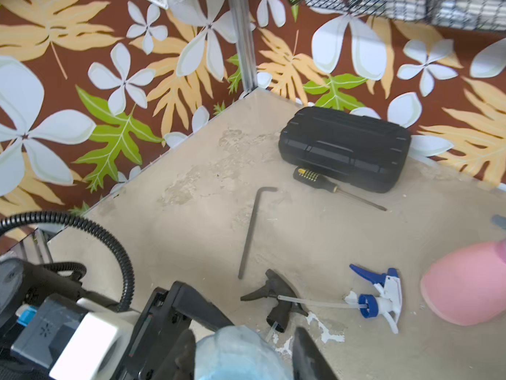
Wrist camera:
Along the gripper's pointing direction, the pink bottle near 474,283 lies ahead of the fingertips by 16.5 centimetres.
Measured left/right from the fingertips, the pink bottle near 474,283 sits 27.9 centimetres to the right.
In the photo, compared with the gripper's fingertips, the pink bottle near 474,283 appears higher.
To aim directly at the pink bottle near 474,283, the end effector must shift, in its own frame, down.
